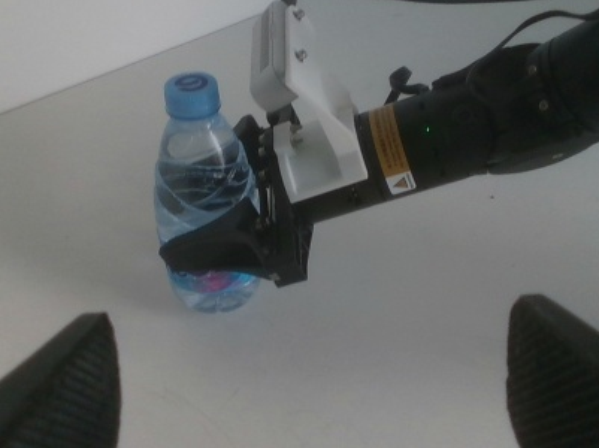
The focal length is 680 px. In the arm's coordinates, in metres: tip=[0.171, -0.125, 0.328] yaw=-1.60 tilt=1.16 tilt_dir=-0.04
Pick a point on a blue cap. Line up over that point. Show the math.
Blue cap: pixel (190, 87)
Spot straight below the gripper: below the image
Error right in the image ≈ -0.064 m
Error up in the image ≈ 0.256 m
Image right, in the arm's axes = (cos(yaw), sin(yaw)) = (cos(-1.60), sin(-1.60)) = (-0.029, -1.000)
Image up, in the arm's axes = (-sin(yaw), cos(yaw)) = (1.000, -0.029)
Move = error right × image right + error up × image up = -0.064 × (-0.029, -1.000) + 0.256 × (1.000, -0.029) = (0.258, 0.057) m
Target = tip + move = (0.171, -0.125) + (0.258, 0.057) = (0.429, -0.068) m
Distance to move = √(0.258² + 0.057²) = 0.264 m
Lined up before the move (within 0.02 m)? 0.264 ≥ 0.02, so no
